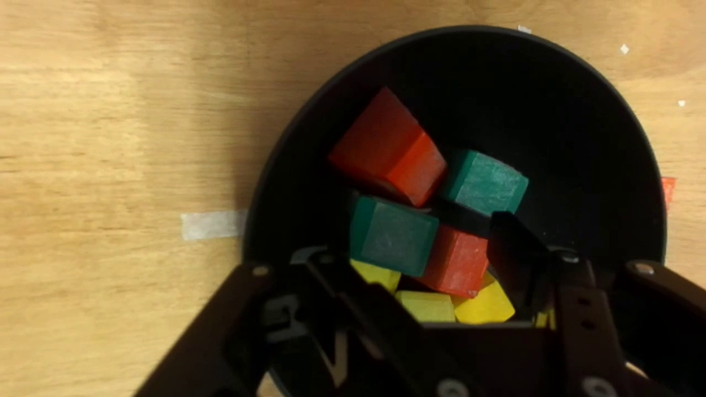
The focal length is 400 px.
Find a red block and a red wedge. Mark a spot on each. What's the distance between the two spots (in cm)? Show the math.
Red block: pixel (463, 264), depth ≈ 17.3 cm
Red wedge: pixel (380, 138), depth ≈ 16.3 cm
Difference across the image ≈ 6.3 cm
Depth difference = 17.3 − 16.3 = 1.0 cm
Distance = √(difference across the image² + depth difference²) = √(6.3² + 1.0²) = 6.4 cm
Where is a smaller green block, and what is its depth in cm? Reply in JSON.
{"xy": [492, 184], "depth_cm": 17.5}
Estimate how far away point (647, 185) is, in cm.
16.6
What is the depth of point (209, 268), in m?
0.200
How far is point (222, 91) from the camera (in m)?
0.191
